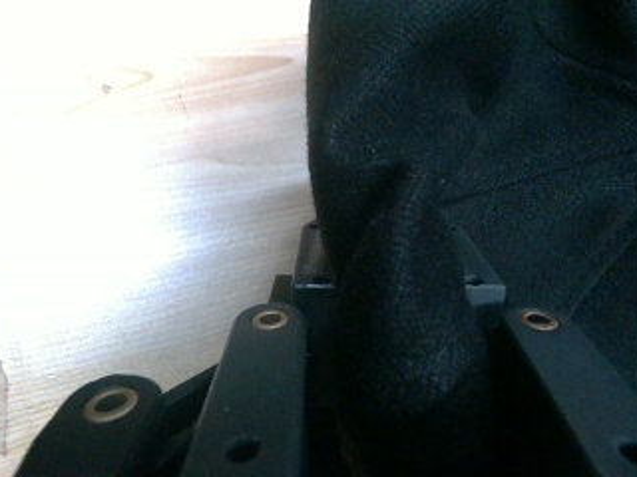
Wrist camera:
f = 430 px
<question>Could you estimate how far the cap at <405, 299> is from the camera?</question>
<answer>Looks like 6.8 cm.</answer>
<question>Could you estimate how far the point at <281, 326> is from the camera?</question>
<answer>Looks like 7.5 cm.</answer>
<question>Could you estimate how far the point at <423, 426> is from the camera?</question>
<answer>Looks like 6.5 cm.</answer>
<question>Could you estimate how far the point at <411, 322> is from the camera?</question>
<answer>Looks like 6.8 cm.</answer>
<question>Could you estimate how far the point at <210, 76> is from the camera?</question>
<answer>Looks like 22.0 cm.</answer>
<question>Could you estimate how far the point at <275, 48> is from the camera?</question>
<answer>Looks like 23.7 cm.</answer>
